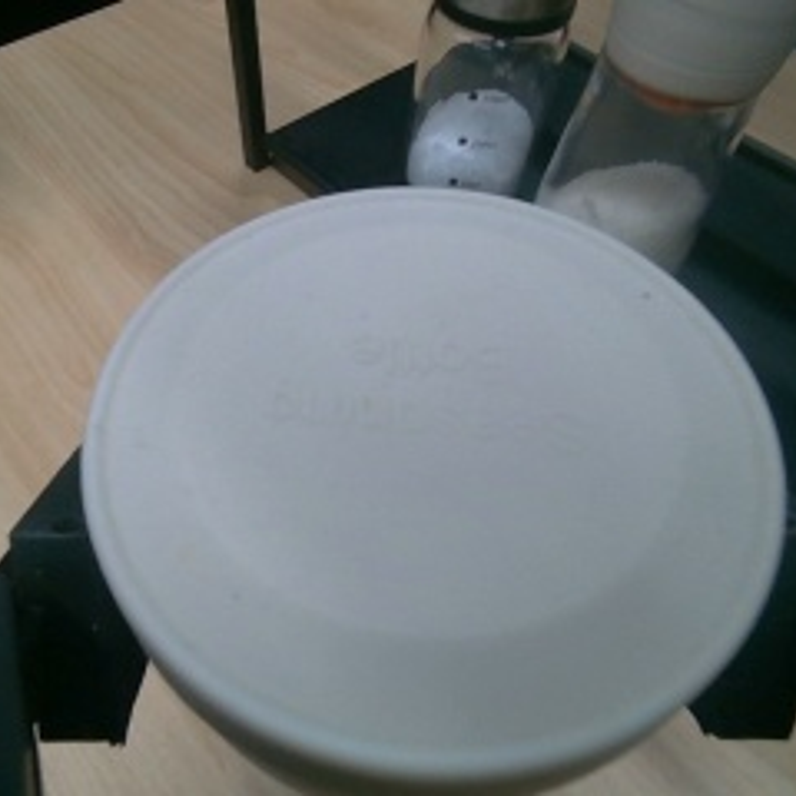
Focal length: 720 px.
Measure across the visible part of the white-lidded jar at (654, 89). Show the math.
Actual size ≈ 5.3 cm
Edge pixels: (597, 60), (739, 133)
Size in the image = sqrt((739 - 597)^2 + (133 - 60)^2) = 160 px
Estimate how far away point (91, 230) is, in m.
0.350
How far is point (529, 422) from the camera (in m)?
0.071
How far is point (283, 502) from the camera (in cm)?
6.7
